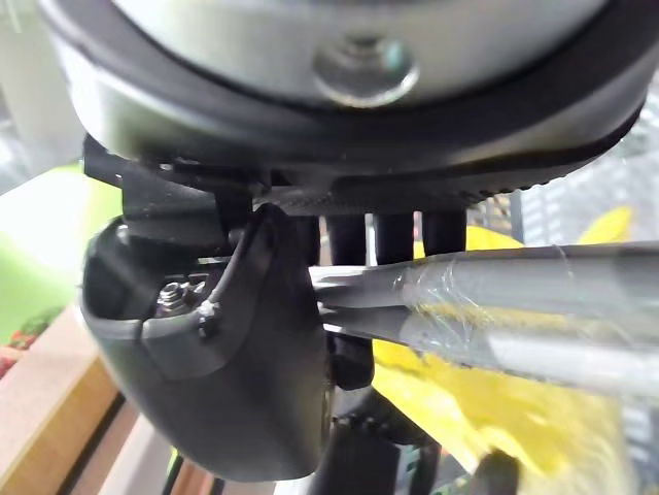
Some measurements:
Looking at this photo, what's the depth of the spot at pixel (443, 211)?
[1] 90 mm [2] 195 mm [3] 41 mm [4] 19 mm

1

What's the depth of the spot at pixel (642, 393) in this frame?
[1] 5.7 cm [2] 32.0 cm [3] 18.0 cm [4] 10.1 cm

1

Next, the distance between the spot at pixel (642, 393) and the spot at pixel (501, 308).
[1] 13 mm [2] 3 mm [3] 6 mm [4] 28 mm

4

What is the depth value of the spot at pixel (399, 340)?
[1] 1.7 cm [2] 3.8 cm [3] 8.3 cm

3

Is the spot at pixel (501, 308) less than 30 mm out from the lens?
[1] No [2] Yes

1

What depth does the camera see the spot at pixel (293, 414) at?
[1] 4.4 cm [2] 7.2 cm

2

